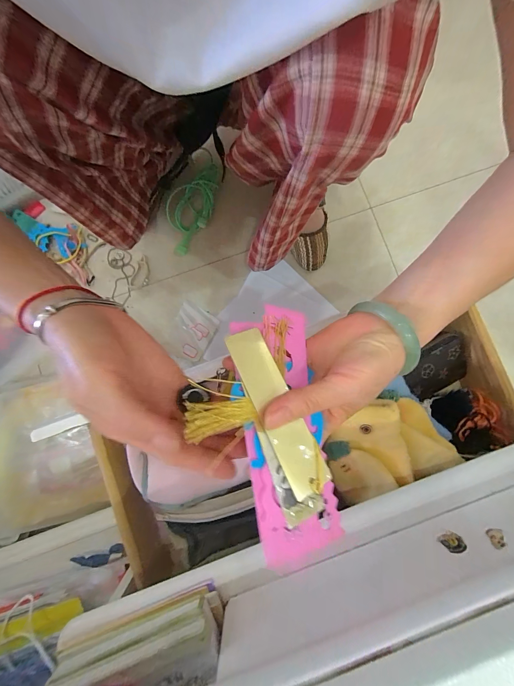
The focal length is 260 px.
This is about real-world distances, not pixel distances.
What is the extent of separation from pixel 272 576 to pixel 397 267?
1.901 ft

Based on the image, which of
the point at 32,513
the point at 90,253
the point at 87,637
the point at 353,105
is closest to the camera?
the point at 353,105

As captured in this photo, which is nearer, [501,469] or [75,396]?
[75,396]

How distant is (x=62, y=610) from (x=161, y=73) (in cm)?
54.0

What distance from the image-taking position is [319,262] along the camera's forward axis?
554mm

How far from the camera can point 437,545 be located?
0.218 m

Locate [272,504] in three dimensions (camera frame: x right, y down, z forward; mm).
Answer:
(9, 100, 161)

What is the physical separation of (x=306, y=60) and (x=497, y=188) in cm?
17.8

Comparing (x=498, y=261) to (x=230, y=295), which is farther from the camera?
(x=230, y=295)

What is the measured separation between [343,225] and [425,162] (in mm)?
220

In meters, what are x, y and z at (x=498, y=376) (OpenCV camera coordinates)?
(0.301, 0.042, 0.324)

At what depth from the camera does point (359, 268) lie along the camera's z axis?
0.575 meters

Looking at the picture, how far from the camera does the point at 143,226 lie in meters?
0.479

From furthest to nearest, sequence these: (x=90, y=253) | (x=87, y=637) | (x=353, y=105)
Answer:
(x=90, y=253), (x=87, y=637), (x=353, y=105)

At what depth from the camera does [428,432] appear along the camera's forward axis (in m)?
0.294

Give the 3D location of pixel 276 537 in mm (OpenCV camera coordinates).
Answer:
(12, 117, 157)

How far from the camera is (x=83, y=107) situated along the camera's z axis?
23.1cm

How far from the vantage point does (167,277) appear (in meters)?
0.565

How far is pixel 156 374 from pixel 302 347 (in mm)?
120

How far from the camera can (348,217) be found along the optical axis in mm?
590

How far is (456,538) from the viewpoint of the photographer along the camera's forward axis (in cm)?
21.4

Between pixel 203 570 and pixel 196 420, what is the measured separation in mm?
178

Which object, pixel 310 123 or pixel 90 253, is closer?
pixel 310 123
